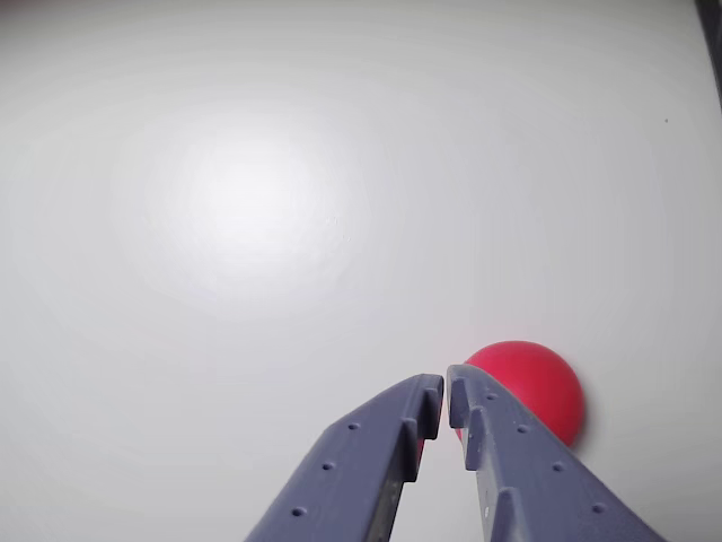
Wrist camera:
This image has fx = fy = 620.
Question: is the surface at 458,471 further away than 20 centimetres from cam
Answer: Yes.

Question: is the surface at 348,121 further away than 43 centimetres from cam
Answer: No.

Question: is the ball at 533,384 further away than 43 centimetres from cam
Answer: No.

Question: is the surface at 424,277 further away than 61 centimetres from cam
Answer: No.

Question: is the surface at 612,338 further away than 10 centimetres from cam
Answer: Yes.

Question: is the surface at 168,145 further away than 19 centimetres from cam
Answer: Yes.

